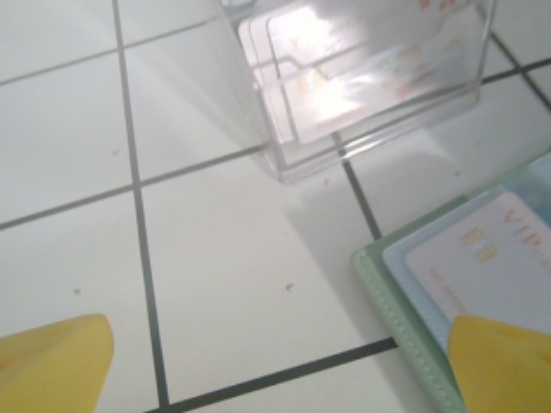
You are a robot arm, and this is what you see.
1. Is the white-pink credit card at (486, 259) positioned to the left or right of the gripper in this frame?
right
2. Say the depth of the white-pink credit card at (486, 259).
12.5 cm
